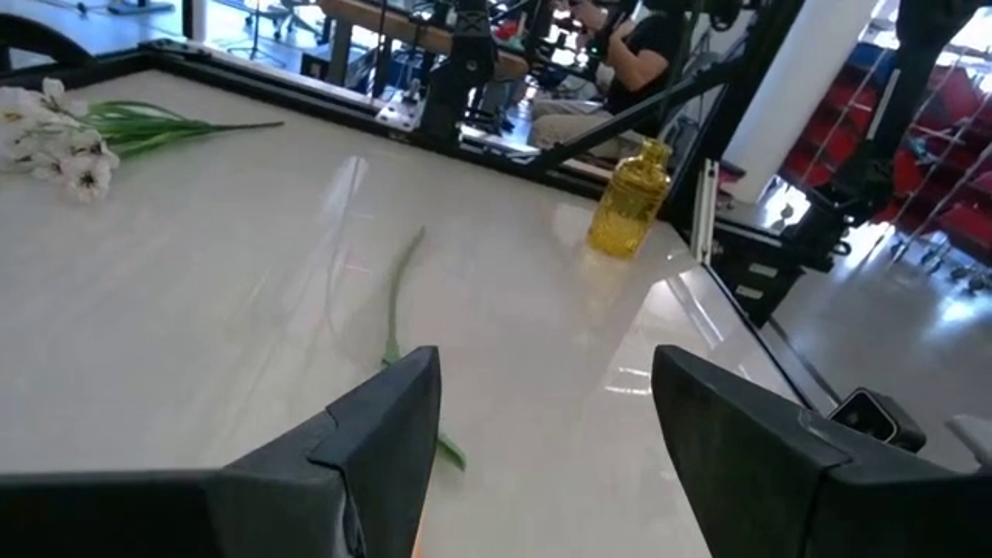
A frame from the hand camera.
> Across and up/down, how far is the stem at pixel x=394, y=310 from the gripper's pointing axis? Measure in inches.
left: 3.6 inches / down: 3.6 inches
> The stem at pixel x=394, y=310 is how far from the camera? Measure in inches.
14.7 inches
